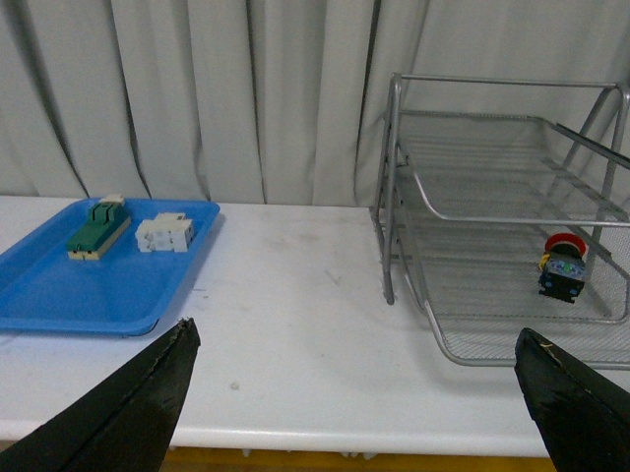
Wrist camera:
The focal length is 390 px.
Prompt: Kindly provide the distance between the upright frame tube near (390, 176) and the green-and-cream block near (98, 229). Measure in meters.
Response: approx 0.455 m

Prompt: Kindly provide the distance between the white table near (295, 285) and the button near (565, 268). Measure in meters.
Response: approx 0.318 m

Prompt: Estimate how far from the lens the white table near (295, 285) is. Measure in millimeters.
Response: Its depth is about 543 mm.

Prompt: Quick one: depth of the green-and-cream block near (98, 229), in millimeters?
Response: It's 616 mm away.

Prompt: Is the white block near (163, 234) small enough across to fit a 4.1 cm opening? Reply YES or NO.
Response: NO

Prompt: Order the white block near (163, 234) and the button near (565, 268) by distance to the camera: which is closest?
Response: Going with the button.

